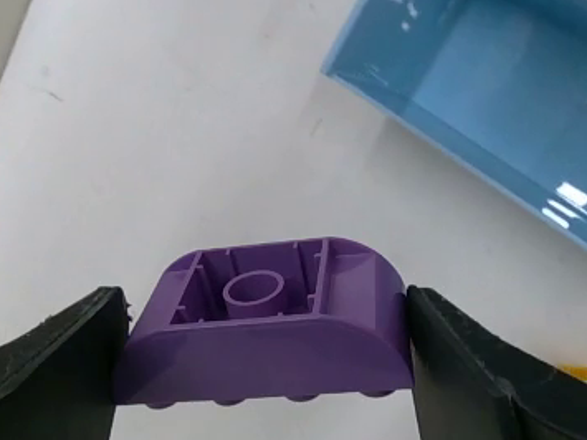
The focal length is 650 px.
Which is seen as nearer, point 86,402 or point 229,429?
point 86,402

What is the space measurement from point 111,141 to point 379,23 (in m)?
0.241

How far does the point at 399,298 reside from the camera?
0.142m

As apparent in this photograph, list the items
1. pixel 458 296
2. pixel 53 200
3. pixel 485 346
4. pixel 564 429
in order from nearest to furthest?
pixel 564 429, pixel 485 346, pixel 458 296, pixel 53 200

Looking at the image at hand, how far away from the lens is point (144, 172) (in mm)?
437

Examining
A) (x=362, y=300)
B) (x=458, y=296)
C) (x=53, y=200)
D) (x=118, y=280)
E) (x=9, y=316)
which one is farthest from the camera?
(x=9, y=316)

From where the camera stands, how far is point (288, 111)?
0.375 metres

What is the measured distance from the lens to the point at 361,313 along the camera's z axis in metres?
0.128

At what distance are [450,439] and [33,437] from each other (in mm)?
66

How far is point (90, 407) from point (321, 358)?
4.5 centimetres

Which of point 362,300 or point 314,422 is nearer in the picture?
point 362,300

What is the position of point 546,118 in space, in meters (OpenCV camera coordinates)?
(0.116, -0.046, 0.297)

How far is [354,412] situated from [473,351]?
268mm

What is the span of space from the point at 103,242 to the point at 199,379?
0.350 metres

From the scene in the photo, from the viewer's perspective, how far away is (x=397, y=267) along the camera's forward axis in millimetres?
340

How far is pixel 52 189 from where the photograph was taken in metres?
0.490

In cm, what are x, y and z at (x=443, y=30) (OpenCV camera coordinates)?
(7.4, -9.3, 31.8)

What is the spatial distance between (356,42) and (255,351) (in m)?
0.184

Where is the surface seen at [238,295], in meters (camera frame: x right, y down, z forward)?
(-0.012, 0.017, 0.144)

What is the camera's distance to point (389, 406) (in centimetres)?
34.5

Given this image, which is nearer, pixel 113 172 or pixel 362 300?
pixel 362 300

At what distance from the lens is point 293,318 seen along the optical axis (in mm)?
124

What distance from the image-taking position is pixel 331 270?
0.463 ft
